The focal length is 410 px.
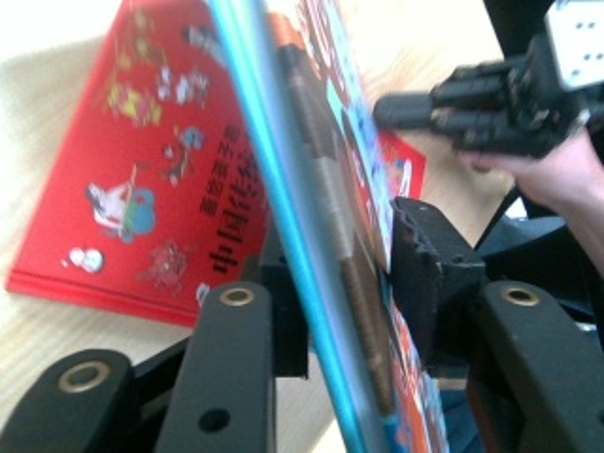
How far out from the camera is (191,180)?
22.0cm

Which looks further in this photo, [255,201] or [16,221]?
[255,201]

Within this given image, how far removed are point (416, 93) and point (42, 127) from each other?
0.234m

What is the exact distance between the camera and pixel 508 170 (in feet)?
1.043

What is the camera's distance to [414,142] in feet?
1.148

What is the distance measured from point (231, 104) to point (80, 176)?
9.1cm

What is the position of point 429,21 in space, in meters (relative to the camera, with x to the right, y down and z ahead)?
(0.120, -0.193, 0.382)

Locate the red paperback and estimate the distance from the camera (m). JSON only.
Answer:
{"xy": [148, 189], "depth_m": 0.207}

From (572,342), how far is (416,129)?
0.258m

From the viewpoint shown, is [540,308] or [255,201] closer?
[540,308]

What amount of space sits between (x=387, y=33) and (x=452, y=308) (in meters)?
0.325

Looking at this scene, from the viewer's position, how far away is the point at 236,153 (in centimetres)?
23.8

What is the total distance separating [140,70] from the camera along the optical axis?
0.682 feet

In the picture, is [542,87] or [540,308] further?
[542,87]

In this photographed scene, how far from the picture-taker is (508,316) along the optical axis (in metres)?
0.067

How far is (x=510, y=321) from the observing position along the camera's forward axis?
2.57 inches

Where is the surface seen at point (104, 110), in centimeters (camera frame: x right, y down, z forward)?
(-9.4, -5.5, 19.7)

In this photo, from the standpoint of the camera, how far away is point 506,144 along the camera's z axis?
279mm
